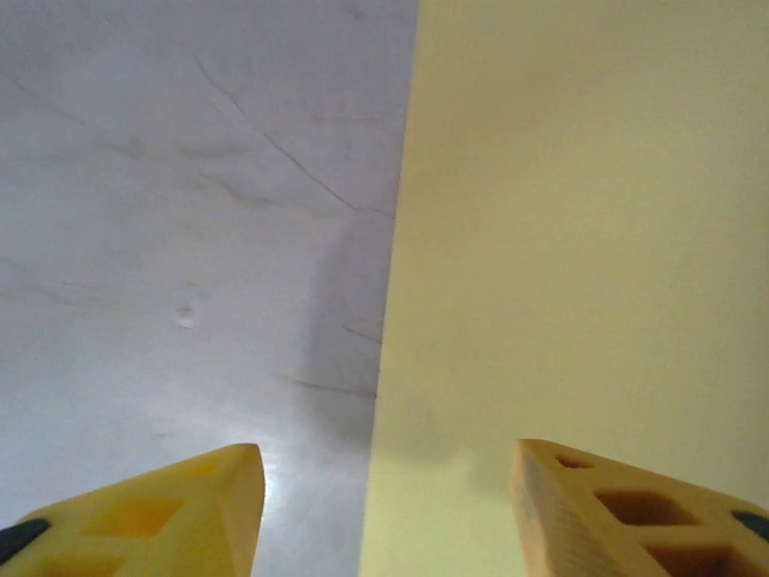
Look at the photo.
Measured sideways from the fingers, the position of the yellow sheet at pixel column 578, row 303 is 5.0 centimeters right.
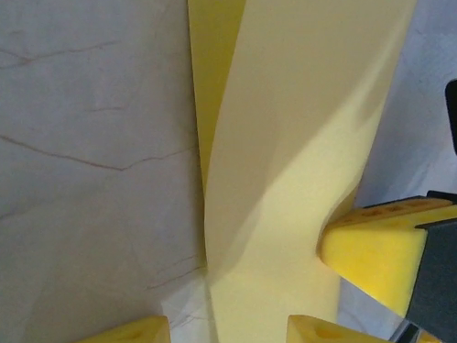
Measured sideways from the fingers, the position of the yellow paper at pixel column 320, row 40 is 2.9 centimeters right.
